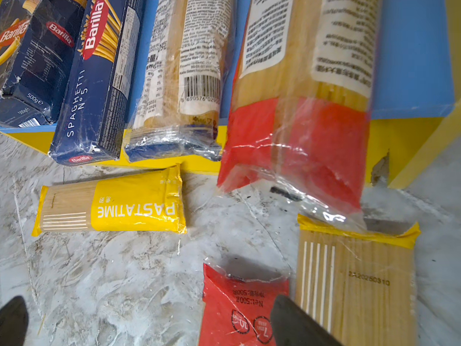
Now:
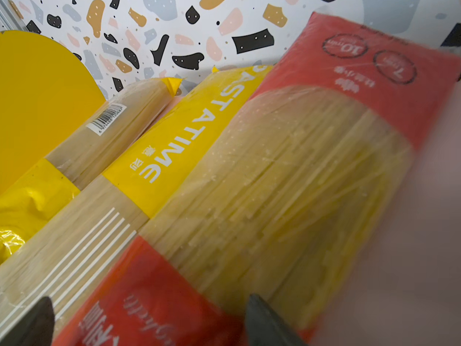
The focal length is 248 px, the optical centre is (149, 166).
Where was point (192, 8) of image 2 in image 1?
out of view
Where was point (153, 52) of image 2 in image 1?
out of view
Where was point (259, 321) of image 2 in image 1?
on the gripper
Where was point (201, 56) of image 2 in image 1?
out of view
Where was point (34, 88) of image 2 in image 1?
out of view
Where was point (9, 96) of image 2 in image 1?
out of view
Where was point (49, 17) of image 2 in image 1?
out of view
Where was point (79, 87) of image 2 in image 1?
out of view
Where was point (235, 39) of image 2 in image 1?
out of view
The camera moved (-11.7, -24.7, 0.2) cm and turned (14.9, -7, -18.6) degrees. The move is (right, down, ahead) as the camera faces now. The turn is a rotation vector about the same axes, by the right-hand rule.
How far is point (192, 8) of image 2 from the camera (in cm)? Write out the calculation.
Match in image 1: out of view, so can't triangulate
Depth by eye ~ 35.0 cm
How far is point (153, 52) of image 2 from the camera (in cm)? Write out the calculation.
Match in image 1: out of view, so can't triangulate
Depth by eye ~ 44.4 cm
